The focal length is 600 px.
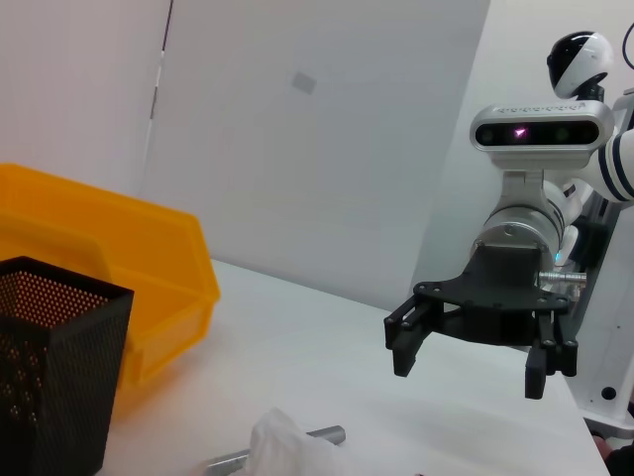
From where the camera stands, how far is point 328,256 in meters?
0.825

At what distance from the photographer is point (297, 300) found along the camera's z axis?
74.3cm

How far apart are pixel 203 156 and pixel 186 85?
9.8 centimetres

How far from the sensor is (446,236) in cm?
254.4

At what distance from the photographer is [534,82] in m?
2.399

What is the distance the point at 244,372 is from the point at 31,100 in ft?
1.139

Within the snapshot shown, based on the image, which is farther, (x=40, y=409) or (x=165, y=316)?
(x=165, y=316)

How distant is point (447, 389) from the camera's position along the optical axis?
0.585 m

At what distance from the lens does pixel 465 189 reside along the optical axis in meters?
2.500

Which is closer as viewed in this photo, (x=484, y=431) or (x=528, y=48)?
(x=484, y=431)

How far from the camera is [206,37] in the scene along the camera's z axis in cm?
82.2

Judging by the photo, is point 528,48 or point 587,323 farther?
point 528,48

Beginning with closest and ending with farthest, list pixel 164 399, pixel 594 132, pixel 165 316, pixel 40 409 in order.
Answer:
pixel 40 409 < pixel 594 132 < pixel 164 399 < pixel 165 316

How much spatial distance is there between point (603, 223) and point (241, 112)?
1452mm

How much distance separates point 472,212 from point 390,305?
1.794m

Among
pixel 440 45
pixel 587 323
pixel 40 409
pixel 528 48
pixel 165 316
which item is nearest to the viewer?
pixel 40 409

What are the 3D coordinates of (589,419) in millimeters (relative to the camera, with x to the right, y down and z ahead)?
(878, 565, 1913)

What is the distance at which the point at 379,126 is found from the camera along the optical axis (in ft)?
2.601

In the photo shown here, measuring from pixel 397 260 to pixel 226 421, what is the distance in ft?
1.410

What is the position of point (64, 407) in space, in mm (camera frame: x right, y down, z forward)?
(-117, 79, 290)

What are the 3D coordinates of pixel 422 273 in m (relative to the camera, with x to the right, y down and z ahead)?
(0.481, 0.141, 2.584)

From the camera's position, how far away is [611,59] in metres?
1.916

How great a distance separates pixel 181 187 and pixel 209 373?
410 millimetres
